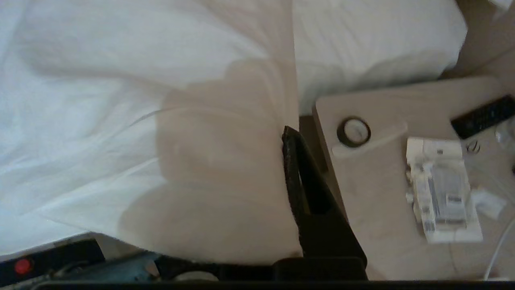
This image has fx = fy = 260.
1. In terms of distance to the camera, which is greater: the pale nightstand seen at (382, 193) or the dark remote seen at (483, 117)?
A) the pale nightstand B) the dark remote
B) the dark remote
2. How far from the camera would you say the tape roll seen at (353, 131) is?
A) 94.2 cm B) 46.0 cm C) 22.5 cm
B) 46.0 cm
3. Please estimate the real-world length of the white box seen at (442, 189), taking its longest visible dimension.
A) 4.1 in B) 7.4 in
B) 7.4 in
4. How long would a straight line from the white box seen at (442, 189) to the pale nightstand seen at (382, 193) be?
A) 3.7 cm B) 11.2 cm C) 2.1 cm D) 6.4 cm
B) 11.2 cm
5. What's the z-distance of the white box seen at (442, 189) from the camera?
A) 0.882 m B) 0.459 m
B) 0.459 m
